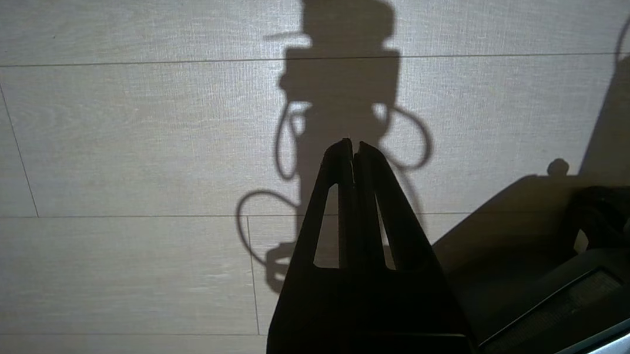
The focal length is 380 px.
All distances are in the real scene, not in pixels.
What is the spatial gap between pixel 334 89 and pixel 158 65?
206mm

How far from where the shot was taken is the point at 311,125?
0.461 metres

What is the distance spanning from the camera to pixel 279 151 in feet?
1.555

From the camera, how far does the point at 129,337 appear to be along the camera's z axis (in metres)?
0.590

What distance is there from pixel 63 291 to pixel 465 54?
63.4 cm

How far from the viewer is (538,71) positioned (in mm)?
432

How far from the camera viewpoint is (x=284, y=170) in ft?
1.580

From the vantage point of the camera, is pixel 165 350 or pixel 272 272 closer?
pixel 272 272

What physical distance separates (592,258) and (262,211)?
1.155 ft

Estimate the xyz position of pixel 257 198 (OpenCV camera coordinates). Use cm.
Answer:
(-7.4, 2.8, 49.6)

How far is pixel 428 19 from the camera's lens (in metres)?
0.417

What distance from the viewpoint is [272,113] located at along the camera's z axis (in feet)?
1.504

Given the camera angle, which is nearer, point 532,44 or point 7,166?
point 532,44

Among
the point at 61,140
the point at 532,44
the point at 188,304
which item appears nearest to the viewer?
the point at 532,44

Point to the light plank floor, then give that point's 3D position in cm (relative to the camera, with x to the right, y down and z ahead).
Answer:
(119, 130), at (-24.1, -5.7, 47.3)

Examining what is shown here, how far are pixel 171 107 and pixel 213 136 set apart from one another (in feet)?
0.194

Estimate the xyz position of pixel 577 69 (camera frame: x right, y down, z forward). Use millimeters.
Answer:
(300, -123, 429)

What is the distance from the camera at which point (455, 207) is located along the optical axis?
49.2 cm
